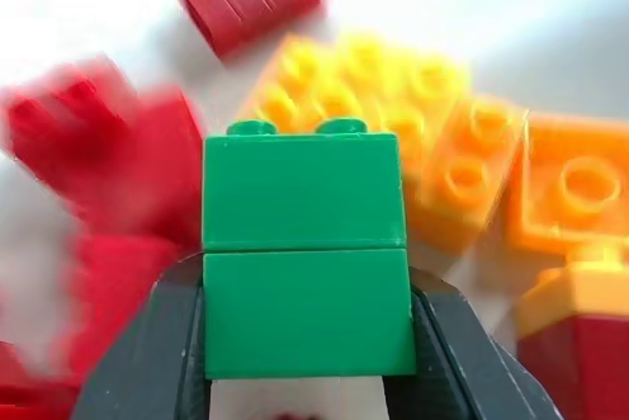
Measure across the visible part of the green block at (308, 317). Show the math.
True size ≈ 1.9 cm
Opposite edges: (307, 252), (310, 376)
Size in the image = √((310 - 307)² + (376 - 252)²) = 124 px
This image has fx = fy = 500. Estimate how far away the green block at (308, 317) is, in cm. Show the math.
Depth = focal length × true size / size in the image = 500 × 1.9 / 124 = 7.7 cm
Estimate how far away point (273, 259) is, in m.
0.08
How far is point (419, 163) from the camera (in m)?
0.11
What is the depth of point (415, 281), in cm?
8.2
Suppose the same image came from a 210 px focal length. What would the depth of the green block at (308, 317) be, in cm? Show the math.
Depth = focal length × true size / size in the image = 210 × 1.9 / 124 = 3.2 cm
